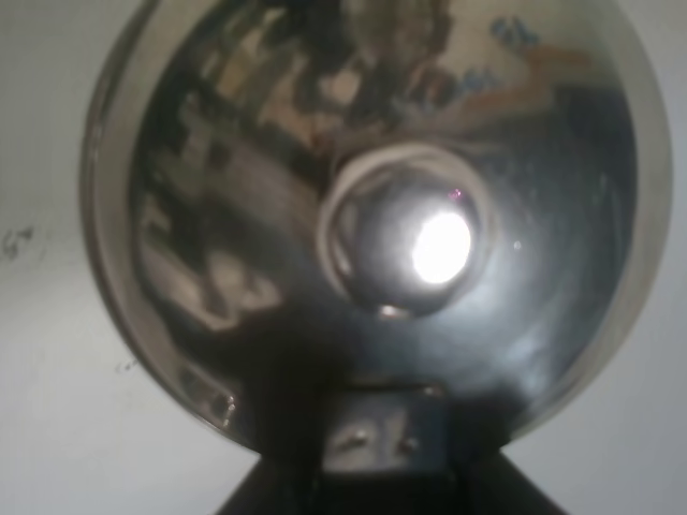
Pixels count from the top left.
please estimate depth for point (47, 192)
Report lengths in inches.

7.3 inches

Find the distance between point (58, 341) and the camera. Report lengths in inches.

9.1 inches

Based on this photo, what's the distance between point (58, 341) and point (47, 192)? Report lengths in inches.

2.7 inches

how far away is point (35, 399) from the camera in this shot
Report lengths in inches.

9.6 inches

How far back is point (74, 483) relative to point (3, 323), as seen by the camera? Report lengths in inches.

3.9 inches

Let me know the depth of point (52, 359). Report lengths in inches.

9.3 inches

